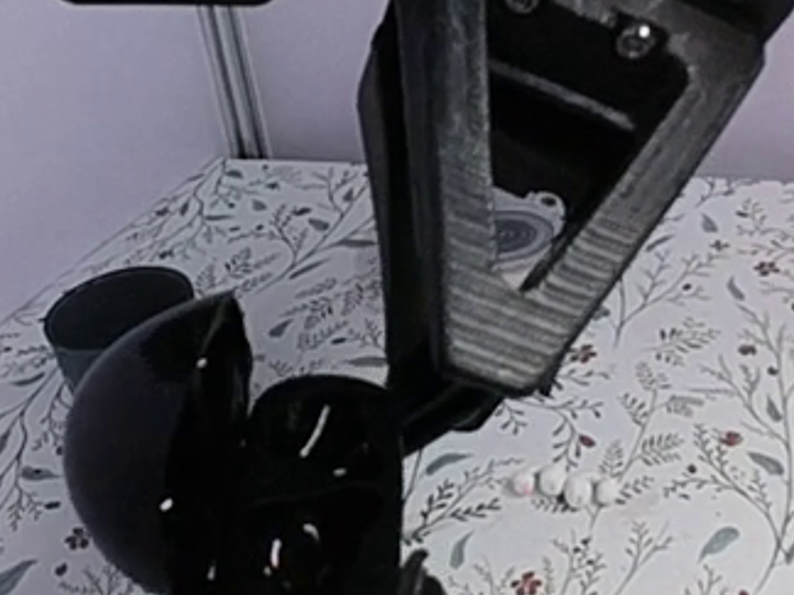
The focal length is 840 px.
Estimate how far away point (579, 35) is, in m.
0.134
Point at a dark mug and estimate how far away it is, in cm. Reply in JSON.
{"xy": [109, 304], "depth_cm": 50.1}
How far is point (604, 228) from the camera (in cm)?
12.3
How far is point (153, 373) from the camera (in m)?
0.091
